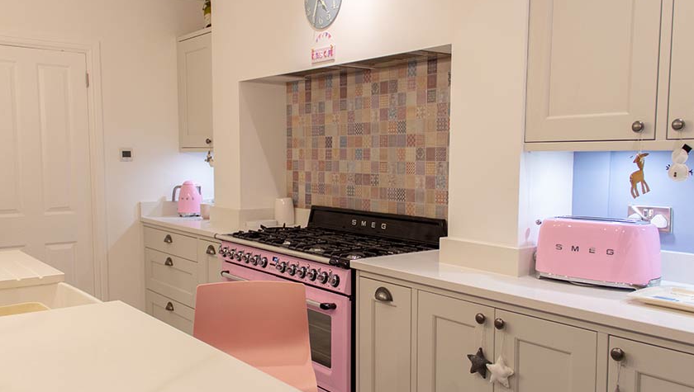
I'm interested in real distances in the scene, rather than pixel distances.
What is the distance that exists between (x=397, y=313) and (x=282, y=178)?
5.95 ft

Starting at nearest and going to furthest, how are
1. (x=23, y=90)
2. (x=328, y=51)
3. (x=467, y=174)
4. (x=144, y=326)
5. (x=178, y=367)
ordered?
(x=178, y=367) < (x=144, y=326) < (x=467, y=174) < (x=328, y=51) < (x=23, y=90)

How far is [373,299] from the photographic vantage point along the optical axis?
2393 millimetres

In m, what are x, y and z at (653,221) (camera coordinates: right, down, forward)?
(1.09, 0.09, 2.07)

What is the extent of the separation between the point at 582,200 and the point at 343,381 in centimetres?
126

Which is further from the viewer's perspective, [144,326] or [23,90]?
[23,90]

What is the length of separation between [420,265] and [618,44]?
1.07m

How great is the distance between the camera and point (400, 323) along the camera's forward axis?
7.46 ft

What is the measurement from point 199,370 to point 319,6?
2.18 m

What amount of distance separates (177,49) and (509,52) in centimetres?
303

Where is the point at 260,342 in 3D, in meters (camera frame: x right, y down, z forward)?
(-0.30, 0.50, 2.01)

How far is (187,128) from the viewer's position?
4405 mm

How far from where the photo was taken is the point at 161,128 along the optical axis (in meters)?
4.41

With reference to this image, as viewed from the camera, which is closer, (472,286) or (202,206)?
(472,286)

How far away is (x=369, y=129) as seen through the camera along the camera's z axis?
10.7 feet

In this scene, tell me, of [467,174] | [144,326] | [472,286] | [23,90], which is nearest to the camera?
[144,326]

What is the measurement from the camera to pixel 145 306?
438 cm

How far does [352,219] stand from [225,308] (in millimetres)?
1429

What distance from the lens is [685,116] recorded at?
5.54 ft

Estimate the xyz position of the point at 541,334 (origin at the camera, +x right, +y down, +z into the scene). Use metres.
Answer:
(0.59, 0.42, 1.78)

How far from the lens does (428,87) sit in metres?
2.90

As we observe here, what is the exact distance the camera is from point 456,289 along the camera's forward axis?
2.02 meters

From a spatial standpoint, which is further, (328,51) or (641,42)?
(328,51)
